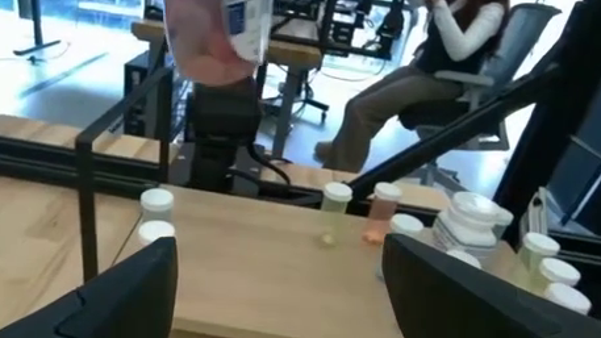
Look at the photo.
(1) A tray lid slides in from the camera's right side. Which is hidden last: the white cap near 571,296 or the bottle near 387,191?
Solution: the bottle
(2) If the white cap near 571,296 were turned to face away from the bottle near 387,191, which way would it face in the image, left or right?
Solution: right
